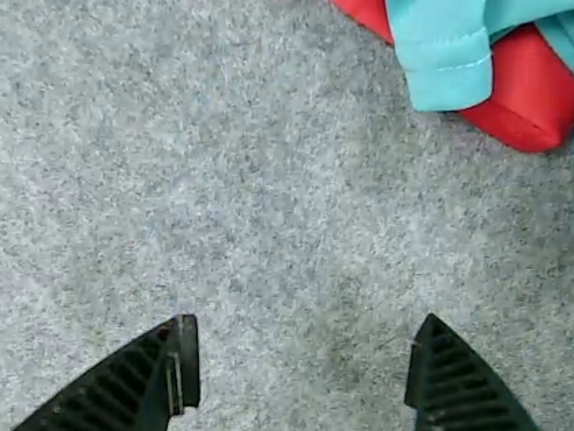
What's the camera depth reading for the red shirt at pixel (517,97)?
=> 171 millimetres
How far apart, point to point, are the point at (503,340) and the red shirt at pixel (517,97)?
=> 76 millimetres
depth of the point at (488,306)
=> 199 millimetres
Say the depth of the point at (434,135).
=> 190 millimetres
